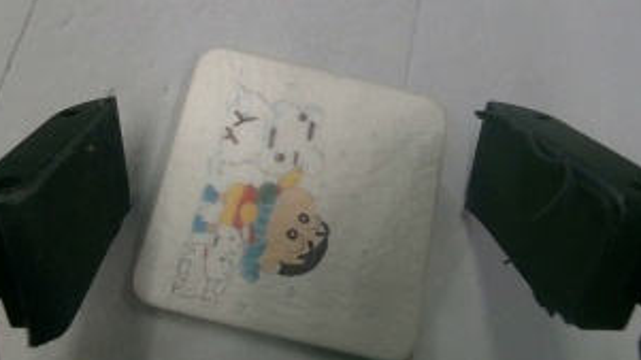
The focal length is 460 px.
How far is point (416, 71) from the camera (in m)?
0.11
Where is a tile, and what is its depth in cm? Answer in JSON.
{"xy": [567, 28], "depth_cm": 11.7}
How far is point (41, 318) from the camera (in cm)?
6.7
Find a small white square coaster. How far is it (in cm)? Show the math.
Location: (286, 254)
Edge pixels: (165, 172), (429, 234)
Size in pixels = sqrt((429 - 165)^2 + (234 - 172)^2) = 271 px
Real size ≈ 5.7 cm
Depth = focal length * real size / size in pixels = 460 * 5.7 / 271 = 9.7 cm
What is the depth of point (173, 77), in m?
0.11
